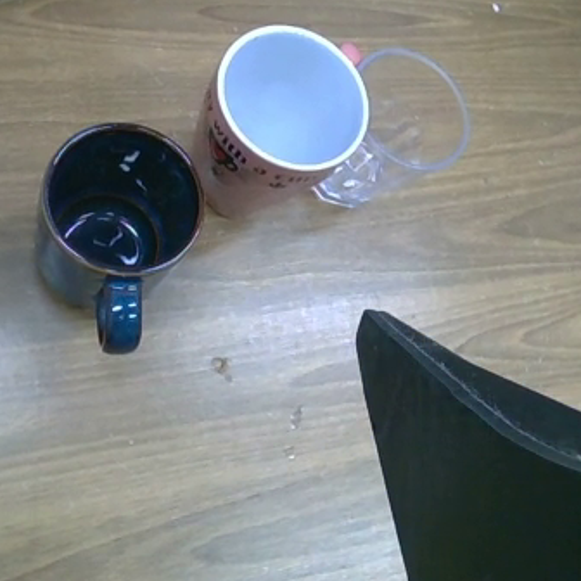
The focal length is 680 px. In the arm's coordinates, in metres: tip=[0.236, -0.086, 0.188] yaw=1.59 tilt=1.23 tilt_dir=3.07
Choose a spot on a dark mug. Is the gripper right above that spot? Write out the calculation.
Dark mug: at (123, 204)
Spot straight below the gripper: (85, 410)
Offset right in the image ≈ 0.012 m
Offset up in the image ≈ 0.095 m
Image right, in the arm's axes = (cos(yaw), sin(yaw)) = (cos(1.59), sin(1.59)) = (-0.019, 1.000)
Image up, in the arm's axes = (-sin(yaw), cos(yaw)) = (-1.000, -0.019)
Move = offset right × image right + offset up × image up = 0.012 × (-0.019, 1.000) + 0.095 × (-1.000, -0.019) = (-0.095, 0.010) m
New position = tip + move = (0.236, -0.086) + (-0.095, 0.010) = (0.141, -0.076) m
Distance to move = √((-0.095)² + 0.010²) = 0.096 m
Lined up (within 0.02 m)? 0.096 ≥ 0.02, so no
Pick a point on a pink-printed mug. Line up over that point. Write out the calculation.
Pink-printed mug: at (284, 118)
Spot straight below the gripper: (85, 410)
Offset right in the image ≈ 0.085 m
Offset up in the image ≈ 0.135 m
Image right, in the arm's axes = (cos(yaw), sin(yaw)) = (cos(1.59), sin(1.59)) = (-0.019, 1.000)
Image up, in the arm's axes = (-sin(yaw), cos(yaw)) = (-1.000, -0.019)
Move = offset right × image right + offset up × image up = 0.085 × (-0.019, 1.000) + 0.135 × (-1.000, -0.019) = (-0.137, 0.082) m
New position = tip + move = (0.236, -0.086) + (-0.137, 0.082) = (0.099, -0.004) m
Distance to move = √((-0.137)² + 0.082²) = 0.160 m
Lined up before the move (within 0.02 m)? 0.160 ≥ 0.02, so no
